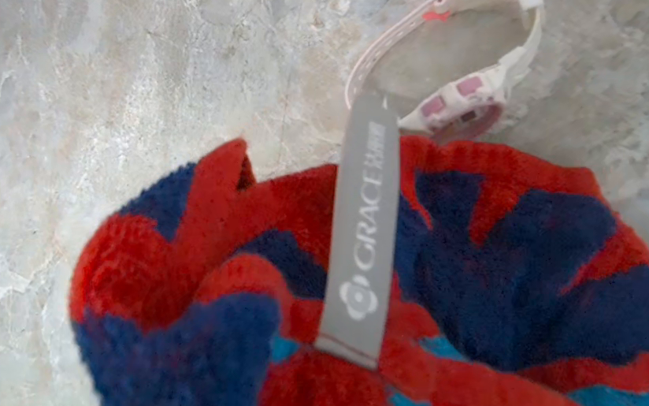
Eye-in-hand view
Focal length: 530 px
Question: Distance of the point at [306, 362] from the lens in metres?
Answer: 0.093 m

Question: Does the camera see the point at [387, 26] at a greater distance than the point at [114, 386]?
Answer: yep

Question: Would the point at [90, 83] be farther from the viewpoint than the point at [531, 169]?
Answer: yep

Question: Work out how far the point at [348, 83] is from the camera's viewpoint. Measure in metres.
Answer: 0.222 m

Question: The point at [348, 83] to the point at [90, 83], how far in metres?
Answer: 0.134 m

Question: Give me the range from the camera to the point at [468, 57]. Measure in metres.
Answer: 0.211 m

